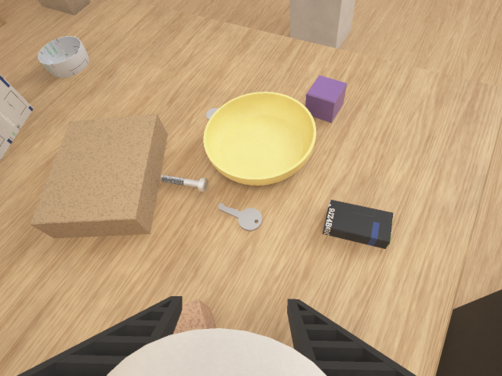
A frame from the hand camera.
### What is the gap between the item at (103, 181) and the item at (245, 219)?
0.068 metres

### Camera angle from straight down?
31°

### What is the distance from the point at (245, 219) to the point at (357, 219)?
0.103 metres

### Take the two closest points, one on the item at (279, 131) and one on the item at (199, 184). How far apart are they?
0.015 metres

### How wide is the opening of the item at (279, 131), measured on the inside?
0.113 metres

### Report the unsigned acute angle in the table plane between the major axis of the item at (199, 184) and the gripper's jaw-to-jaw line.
13°

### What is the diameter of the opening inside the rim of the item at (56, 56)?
0.062 metres

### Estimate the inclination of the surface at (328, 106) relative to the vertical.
1°

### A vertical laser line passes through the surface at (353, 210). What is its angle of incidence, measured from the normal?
0°

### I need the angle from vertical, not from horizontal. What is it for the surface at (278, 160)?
90°

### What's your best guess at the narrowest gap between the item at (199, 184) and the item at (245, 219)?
0.021 metres

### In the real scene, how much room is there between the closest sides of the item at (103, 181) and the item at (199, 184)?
0.005 metres

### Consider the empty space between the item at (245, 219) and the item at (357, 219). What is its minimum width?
0.058 metres

